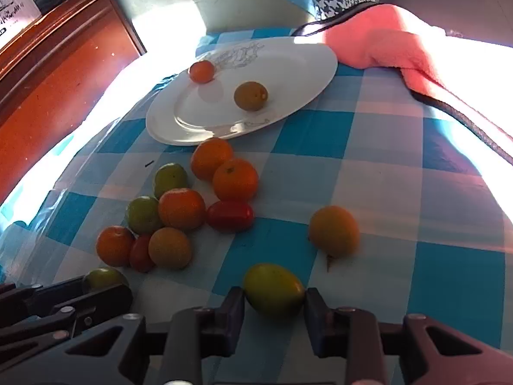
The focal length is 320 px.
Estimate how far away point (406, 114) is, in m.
0.234
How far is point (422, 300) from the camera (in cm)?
15.5
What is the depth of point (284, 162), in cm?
23.6
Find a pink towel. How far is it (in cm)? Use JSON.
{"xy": [501, 91], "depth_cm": 19.7}
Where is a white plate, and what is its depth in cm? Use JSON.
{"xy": [189, 112], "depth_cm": 31.4}
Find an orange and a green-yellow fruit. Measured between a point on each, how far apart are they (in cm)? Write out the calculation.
Orange: at (234, 181), depth ~ 21.0 cm
Green-yellow fruit: at (275, 292), depth ~ 13.8 cm
Gap across the image ~ 6.3 cm
Depth gap = 21.0 - 13.8 = 7.2 cm
Distance = sqrt(gap across the image**2 + depth gap**2) = sqrt(6.3**2 + 7.2**2) = 9.6 cm
